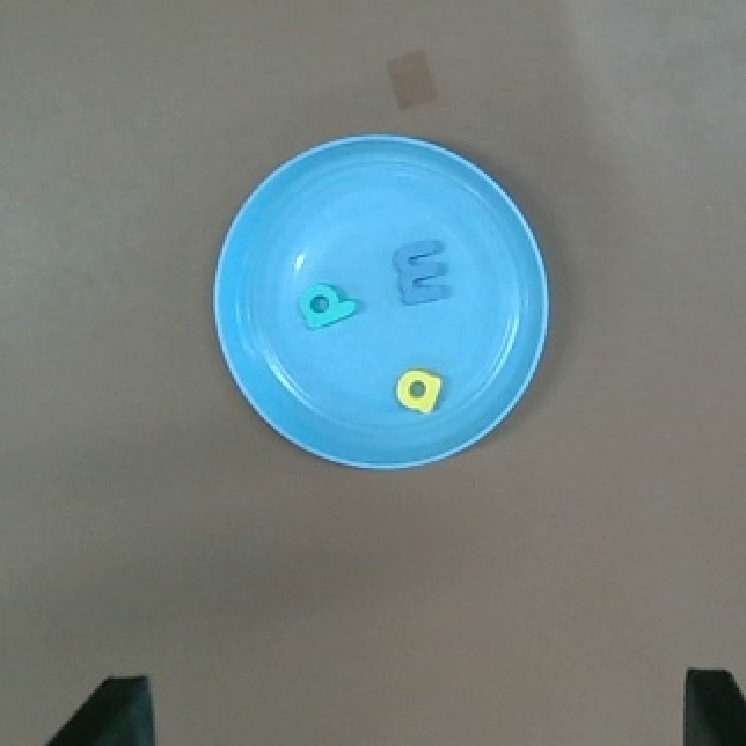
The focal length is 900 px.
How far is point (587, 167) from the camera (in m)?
0.541
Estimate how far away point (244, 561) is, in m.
0.580
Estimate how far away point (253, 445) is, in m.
0.569
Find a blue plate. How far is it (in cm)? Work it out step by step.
Pixel: (269, 378)
Opposite edges: (214, 302), (550, 302)
Span in the image = 550 - 214 = 336 px
Real span: about 19.9 cm
Depth = focal length * real span / span in the image = 900 * 19.9 / 336 = 53.3 cm
